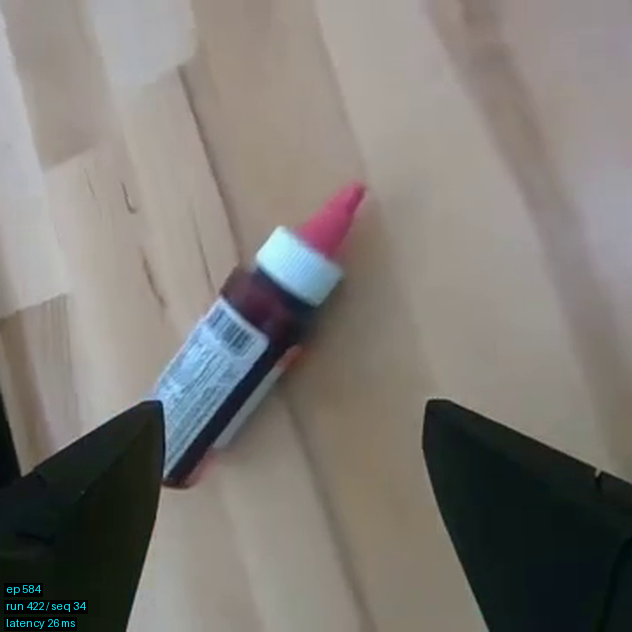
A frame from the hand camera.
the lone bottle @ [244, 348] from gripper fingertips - 8cm.
